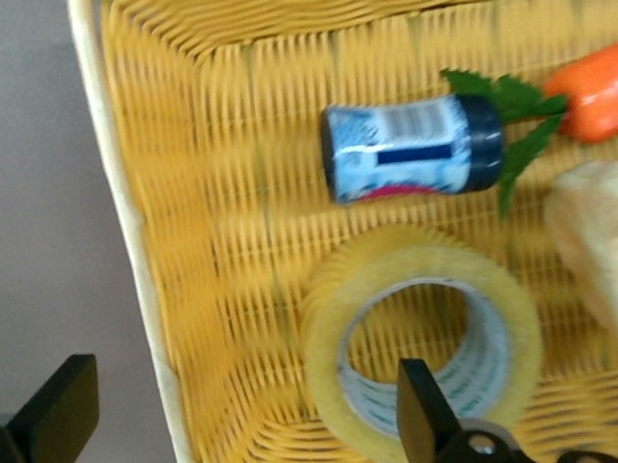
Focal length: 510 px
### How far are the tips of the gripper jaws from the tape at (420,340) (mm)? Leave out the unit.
146

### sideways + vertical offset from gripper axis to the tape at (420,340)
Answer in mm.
right 86 and down 40

